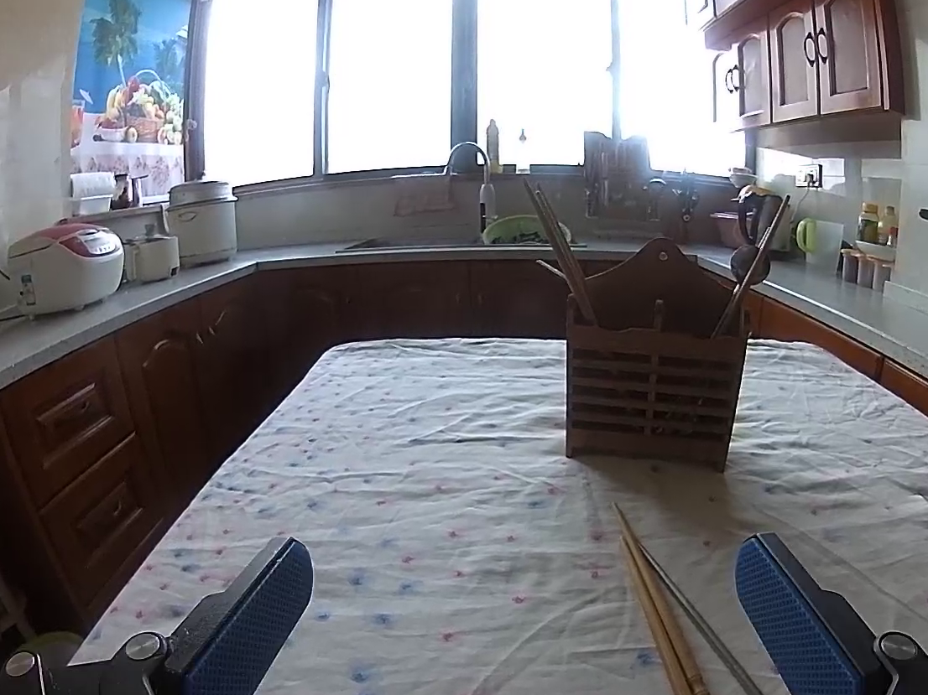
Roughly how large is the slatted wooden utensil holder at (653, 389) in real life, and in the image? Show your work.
Real size ≈ 19.2 cm
Opposite edges: (645, 457), (665, 240)
Size in pixels = √((665 − 645)² + (457 − 240)²) = 218 px
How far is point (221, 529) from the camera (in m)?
0.328
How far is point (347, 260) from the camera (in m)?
1.524
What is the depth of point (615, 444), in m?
0.440
